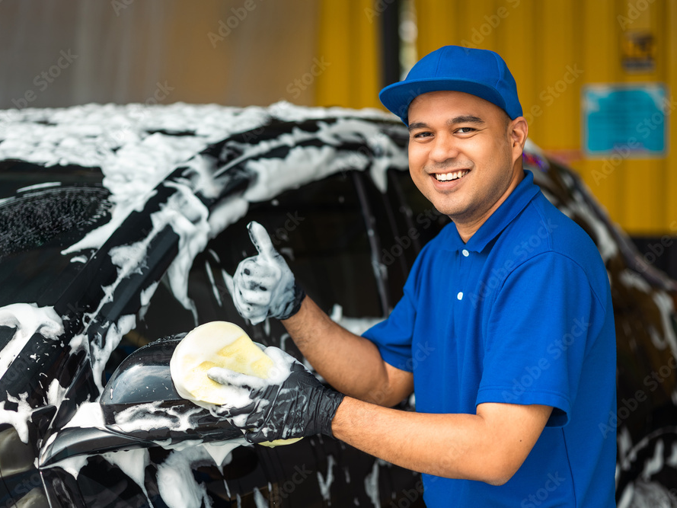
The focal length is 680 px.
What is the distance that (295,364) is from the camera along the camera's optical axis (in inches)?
46.2

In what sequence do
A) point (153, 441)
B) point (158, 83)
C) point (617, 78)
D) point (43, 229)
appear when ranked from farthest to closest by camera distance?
point (617, 78), point (158, 83), point (43, 229), point (153, 441)

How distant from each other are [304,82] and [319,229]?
3387 millimetres

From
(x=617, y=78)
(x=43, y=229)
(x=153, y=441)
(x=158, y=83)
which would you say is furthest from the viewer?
(x=617, y=78)

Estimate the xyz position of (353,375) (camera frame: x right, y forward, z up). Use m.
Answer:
(0.03, 1.51, -0.27)

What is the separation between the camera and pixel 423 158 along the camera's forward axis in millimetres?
1358

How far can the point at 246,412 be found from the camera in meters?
1.10

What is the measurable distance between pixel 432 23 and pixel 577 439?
4.10 m

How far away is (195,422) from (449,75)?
0.75 m

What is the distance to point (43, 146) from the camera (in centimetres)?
163

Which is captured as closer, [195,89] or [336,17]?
[195,89]

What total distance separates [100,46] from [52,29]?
0.26 metres

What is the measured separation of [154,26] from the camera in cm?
366

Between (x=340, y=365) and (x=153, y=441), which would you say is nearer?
(x=153, y=441)

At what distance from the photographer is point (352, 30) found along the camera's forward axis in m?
5.02

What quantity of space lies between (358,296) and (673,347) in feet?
4.74

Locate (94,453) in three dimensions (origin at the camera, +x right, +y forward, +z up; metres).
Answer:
(-0.40, 1.12, -0.33)

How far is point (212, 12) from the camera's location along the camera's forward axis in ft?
13.1

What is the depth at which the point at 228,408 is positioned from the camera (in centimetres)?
110

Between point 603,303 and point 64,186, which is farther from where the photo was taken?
point 64,186

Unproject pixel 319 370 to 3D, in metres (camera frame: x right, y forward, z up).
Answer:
(-0.04, 1.51, -0.26)

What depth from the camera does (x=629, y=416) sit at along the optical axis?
2117 mm

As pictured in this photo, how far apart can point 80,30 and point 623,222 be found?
354 centimetres
